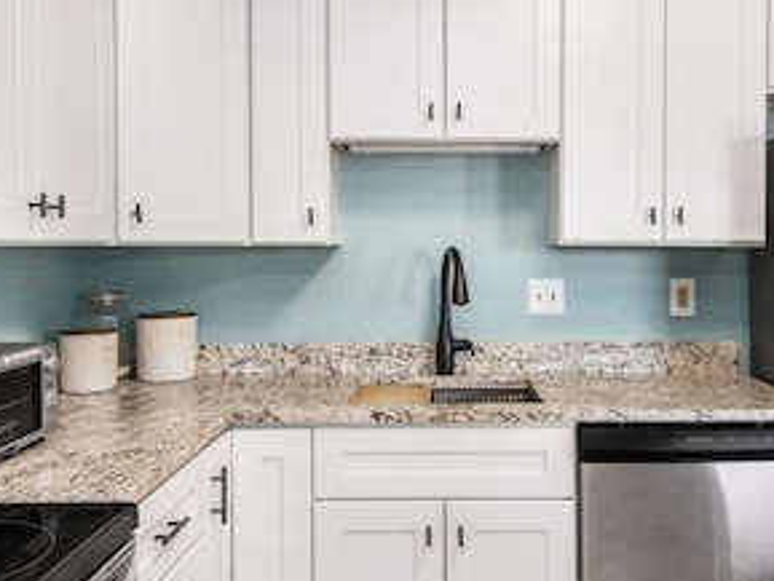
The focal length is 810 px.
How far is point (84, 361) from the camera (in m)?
2.268
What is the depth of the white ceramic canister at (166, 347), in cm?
246.3
